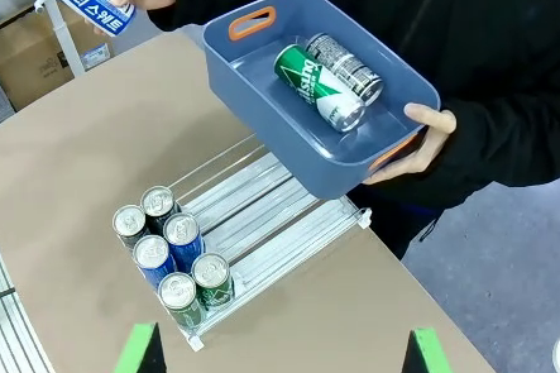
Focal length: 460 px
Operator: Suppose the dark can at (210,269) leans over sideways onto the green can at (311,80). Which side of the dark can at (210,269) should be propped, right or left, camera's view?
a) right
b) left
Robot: a
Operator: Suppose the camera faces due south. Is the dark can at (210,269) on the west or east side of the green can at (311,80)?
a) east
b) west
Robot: a
